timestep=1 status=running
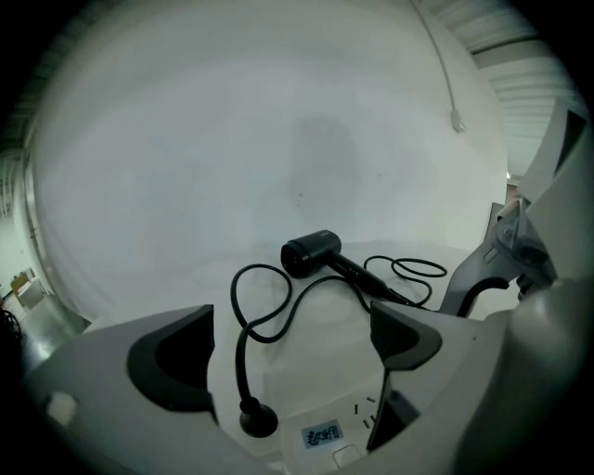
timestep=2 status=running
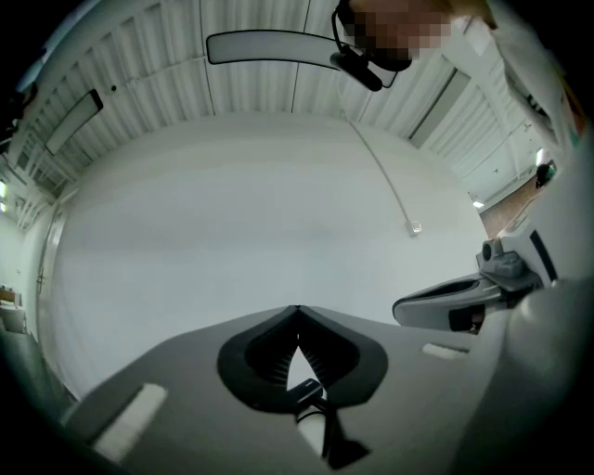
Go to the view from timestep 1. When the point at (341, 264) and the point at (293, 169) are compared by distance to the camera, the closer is the point at (341, 264).
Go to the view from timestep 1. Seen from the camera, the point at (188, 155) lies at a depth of 27 centimetres.
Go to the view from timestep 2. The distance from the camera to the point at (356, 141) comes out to 100 centimetres.
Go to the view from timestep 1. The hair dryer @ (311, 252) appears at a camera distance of 24 centimetres.
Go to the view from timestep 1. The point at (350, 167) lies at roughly 35 centimetres from the camera.
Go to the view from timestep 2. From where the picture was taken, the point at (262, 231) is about 58 centimetres away.
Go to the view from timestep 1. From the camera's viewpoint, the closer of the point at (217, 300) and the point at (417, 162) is the point at (217, 300).
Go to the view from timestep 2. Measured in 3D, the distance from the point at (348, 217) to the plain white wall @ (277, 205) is 35 centimetres.
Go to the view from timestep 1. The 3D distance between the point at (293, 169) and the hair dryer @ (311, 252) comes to 22 centimetres.
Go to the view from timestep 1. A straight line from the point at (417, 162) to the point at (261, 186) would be 53 centimetres long.
